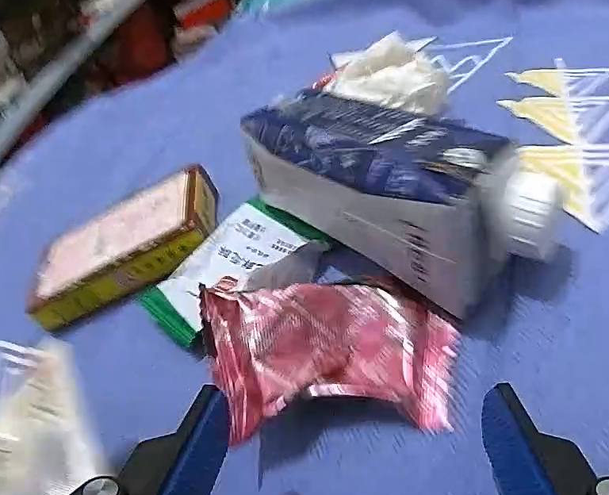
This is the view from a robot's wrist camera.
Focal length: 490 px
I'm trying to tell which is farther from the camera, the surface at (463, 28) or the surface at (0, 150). the surface at (0, 150)
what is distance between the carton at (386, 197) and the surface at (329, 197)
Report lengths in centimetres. 2.9cm
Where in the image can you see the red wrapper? (331, 355)
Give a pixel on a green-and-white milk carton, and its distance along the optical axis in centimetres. I don't see the green-and-white milk carton anywhere in the frame.
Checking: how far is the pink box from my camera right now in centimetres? 24.3cm
